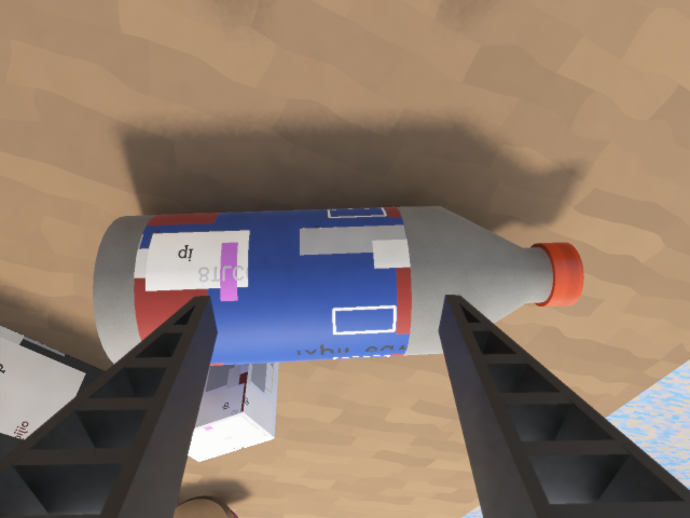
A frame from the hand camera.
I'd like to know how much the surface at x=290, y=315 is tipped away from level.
23 degrees
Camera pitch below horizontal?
49 degrees
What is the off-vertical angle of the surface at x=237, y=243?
16 degrees
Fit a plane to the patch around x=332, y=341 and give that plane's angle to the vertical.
90 degrees
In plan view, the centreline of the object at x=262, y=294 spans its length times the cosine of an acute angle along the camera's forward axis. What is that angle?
85 degrees
